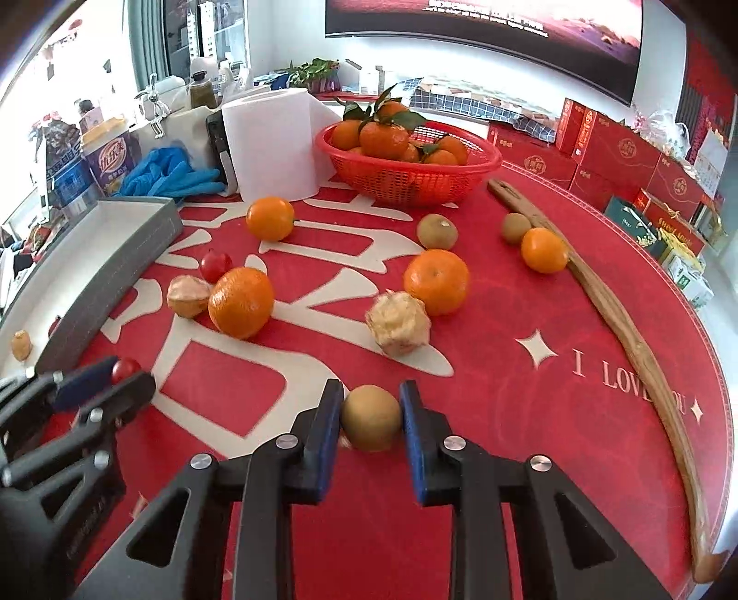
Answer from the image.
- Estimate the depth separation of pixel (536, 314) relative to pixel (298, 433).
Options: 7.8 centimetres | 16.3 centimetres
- 7.8 centimetres
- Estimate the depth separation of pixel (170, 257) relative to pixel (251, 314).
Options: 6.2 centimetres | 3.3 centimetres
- 6.2 centimetres
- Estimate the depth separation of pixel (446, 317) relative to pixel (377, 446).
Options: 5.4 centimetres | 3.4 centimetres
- 5.4 centimetres
